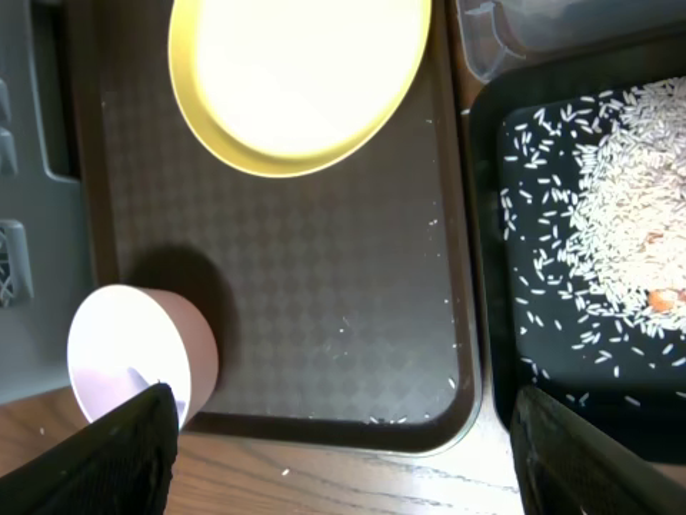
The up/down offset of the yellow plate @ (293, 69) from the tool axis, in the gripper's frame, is 56 millimeters up.
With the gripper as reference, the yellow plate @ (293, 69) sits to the left.
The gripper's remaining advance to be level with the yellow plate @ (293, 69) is 255 millimeters.
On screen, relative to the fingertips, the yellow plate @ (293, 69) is higher.
